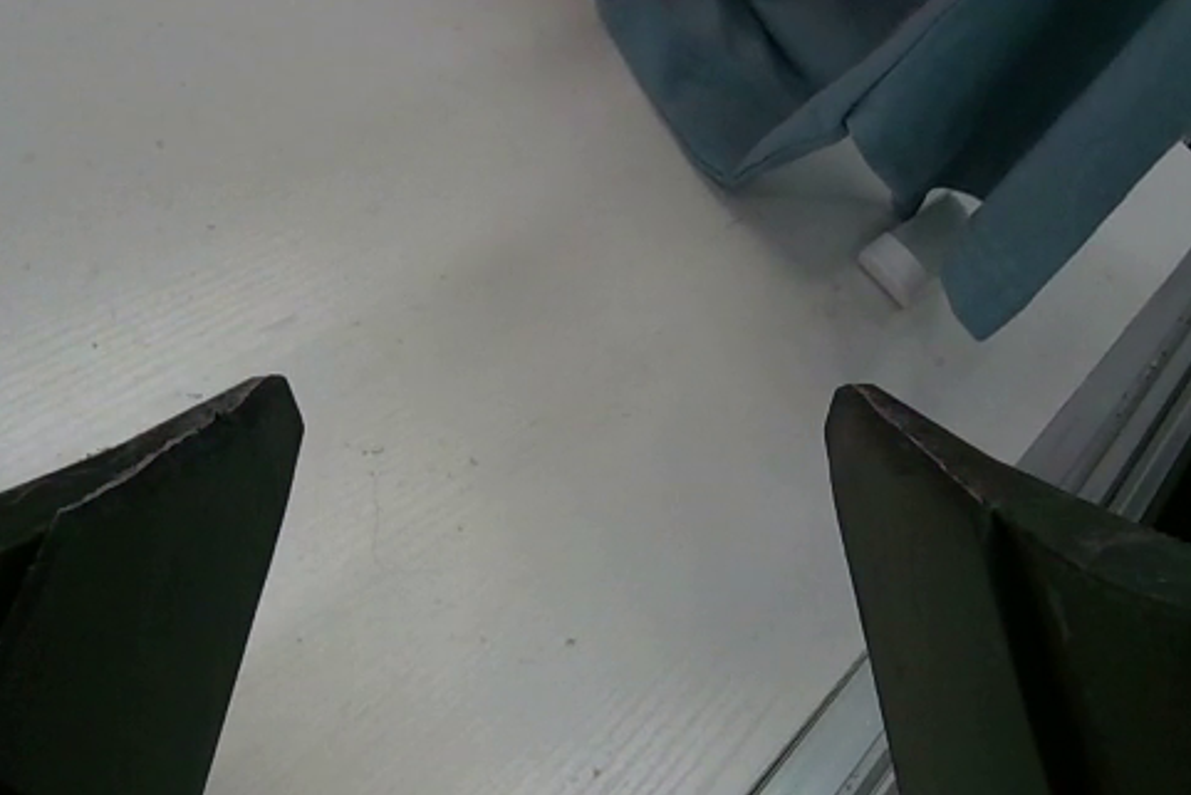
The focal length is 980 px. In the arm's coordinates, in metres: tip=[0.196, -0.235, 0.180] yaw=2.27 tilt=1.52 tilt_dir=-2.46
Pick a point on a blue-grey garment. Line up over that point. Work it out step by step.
Blue-grey garment: pixel (1021, 68)
Spot straight below the gripper: (356, 677)
Offset right in the picture ≈ 0.192 m
Offset up in the picture ≈ 0.207 m
Picture right, in the arm's axes = (cos(yaw), sin(yaw)) = (cos(2.27), sin(2.27)) = (-0.644, 0.765)
Picture up, in the arm's axes = (-sin(yaw), cos(yaw)) = (-0.765, -0.644)
Move = offset right · picture right + offset up · picture up = 0.192 · (-0.644, 0.765) + 0.207 · (-0.765, -0.644) = (-0.282, 0.014) m
Goal = tip + move = (0.196, -0.235) + (-0.282, 0.014) = (-0.086, -0.221) m
Distance to move = √((-0.282)² + 0.014²) = 0.282 m
Lined up to begin with (within 0.02 m)? 0.282 ≥ 0.02, so no
